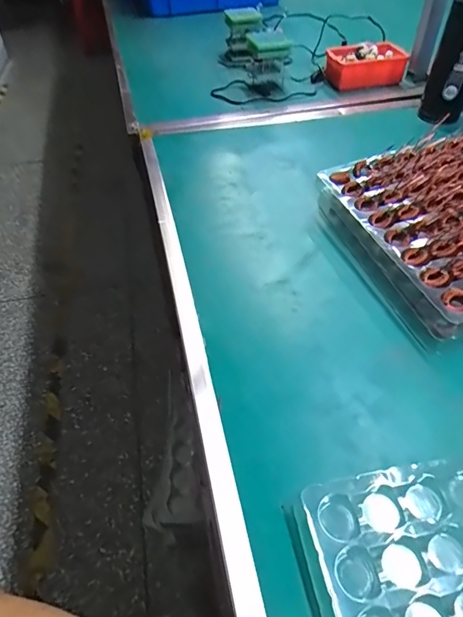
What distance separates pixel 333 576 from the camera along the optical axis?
269 millimetres

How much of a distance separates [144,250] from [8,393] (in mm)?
641

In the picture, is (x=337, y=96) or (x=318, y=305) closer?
(x=318, y=305)

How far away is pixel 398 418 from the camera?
1.193ft

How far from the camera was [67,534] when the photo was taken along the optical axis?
0.949m

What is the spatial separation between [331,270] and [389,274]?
0.213 ft

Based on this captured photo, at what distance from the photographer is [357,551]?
0.280 meters

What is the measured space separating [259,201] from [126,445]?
0.766 m

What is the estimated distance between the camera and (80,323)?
138.1 cm

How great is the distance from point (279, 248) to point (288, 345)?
15.7 centimetres

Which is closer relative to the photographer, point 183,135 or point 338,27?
point 183,135

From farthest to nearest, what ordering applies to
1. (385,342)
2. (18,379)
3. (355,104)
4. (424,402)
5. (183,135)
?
(18,379), (355,104), (183,135), (385,342), (424,402)

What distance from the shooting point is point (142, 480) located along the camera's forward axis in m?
1.028

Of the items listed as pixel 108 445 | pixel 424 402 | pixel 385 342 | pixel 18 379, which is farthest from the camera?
pixel 18 379

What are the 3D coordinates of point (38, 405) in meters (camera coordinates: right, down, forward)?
(-0.530, 0.266, 1.157)

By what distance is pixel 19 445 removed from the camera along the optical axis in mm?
1082

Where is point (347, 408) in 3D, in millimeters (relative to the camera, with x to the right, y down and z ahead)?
(102, 88, 370)

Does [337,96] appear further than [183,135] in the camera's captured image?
Yes

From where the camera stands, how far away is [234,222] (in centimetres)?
55.3

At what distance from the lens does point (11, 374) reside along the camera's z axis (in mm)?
1229

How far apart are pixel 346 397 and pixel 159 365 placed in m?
0.932

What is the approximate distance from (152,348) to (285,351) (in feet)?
3.011

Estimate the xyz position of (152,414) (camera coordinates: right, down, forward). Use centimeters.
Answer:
(-21.3, 28.7, 114.3)
